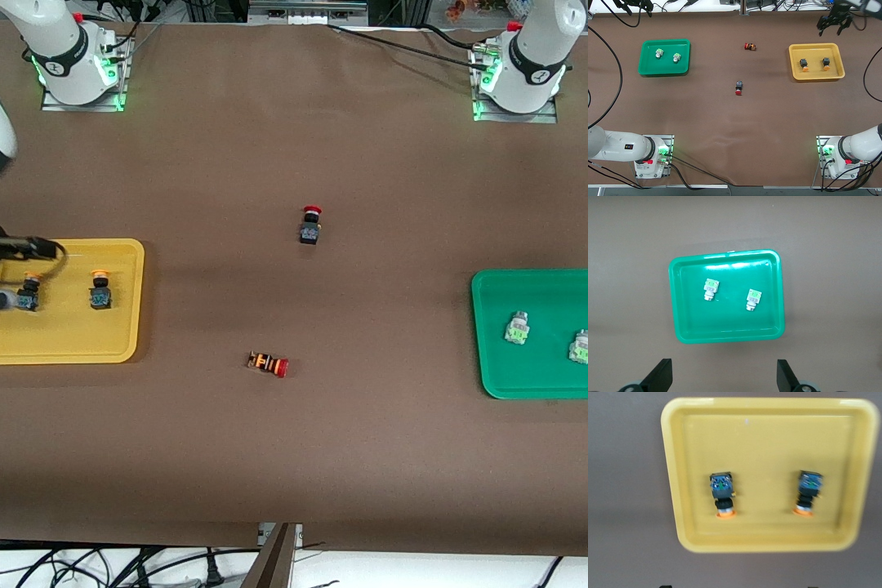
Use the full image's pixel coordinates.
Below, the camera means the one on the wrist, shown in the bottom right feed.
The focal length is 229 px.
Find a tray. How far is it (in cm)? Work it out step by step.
Location: (768, 444)
Opposite edges: (668, 475), (869, 475)
Size in the image = 869 - 668 = 201 px
True size ~ 33.9 cm
Distance from the camera = focal length * true size / size in the image = 229 * 33.9 / 201 = 38.6 cm
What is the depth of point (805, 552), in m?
0.47
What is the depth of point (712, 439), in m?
0.38
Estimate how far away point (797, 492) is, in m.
0.42
